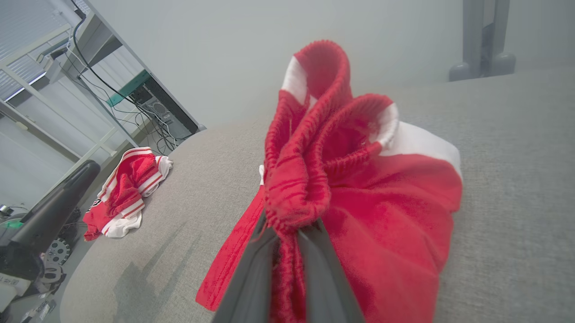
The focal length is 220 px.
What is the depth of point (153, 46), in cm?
74.7
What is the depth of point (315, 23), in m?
0.508
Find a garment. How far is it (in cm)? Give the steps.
Position in the image: (112, 216)
Edges: (103, 234), (153, 154)
Size in pixels = sqrt((153 - 103)^2 + (234 - 154)^2) = 94 px
Actual size: about 17.4 cm
Depth = focal length * actual size / size in pixels = 220 * 17.4 / 94 = 40.7 cm
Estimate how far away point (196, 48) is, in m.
0.694
